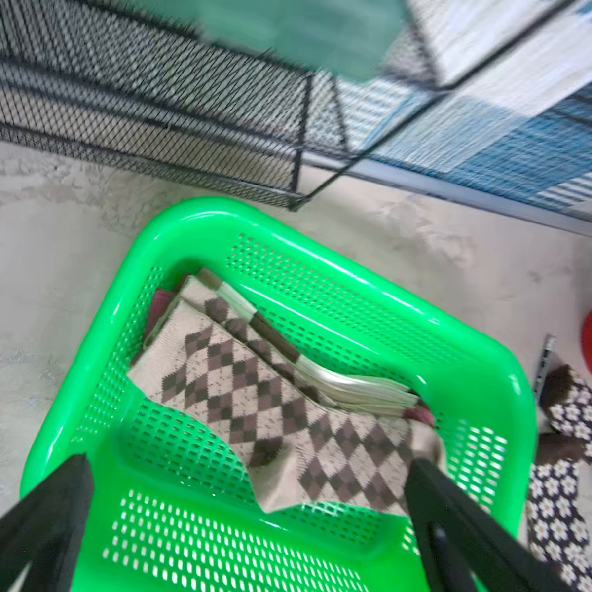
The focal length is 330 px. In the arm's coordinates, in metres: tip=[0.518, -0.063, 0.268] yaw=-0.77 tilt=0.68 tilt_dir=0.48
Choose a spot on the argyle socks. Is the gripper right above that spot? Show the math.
Argyle socks: pixel (262, 410)
Spot straight below the gripper: (202, 391)
Gap right in the image ~ 0.052 m
Gap up in the image ~ -0.016 m
Image right, in the arm's axes = (cos(yaw), sin(yaw)) = (cos(-0.77), sin(-0.77)) = (0.718, -0.696)
Image up, in the arm's axes = (-sin(yaw), cos(yaw)) = (0.696, 0.718)
Move = gap right * image right + gap up * image up = 0.052 * (0.718, -0.696) + (-0.016) * (0.696, 0.718) = (0.026, -0.048) m
Target = tip + move = (0.518, -0.063) + (0.026, -0.048) = (0.544, -0.111) m
Distance to move = sqrt(0.026**2 + (-0.048)**2) = 0.055 m
Lined up (within 0.02 m)? 0.055 >= 0.02, so no
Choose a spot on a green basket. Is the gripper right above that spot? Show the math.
Green basket: pixel (191, 215)
Spot straight below the gripper: (202, 391)
Gap right in the image ~ -0.017 m
Gap up in the image ~ 0.122 m
Image right, in the arm's axes = (cos(yaw), sin(yaw)) = (cos(-0.77), sin(-0.77)) = (0.718, -0.696)
Image up, in the arm's axes = (-sin(yaw), cos(yaw)) = (0.696, 0.718)
Move = gap right * image right + gap up * image up = -0.017 * (0.718, -0.696) + 0.122 * (0.696, 0.718) = (0.073, 0.099) m
Target = tip + move = (0.518, -0.063) + (0.073, 0.099) = (0.591, 0.036) m
Distance to move = sqrt(0.073**2 + 0.099**2) = 0.123 m
Lined up (within 0.02 m)? 0.123 >= 0.02, so no
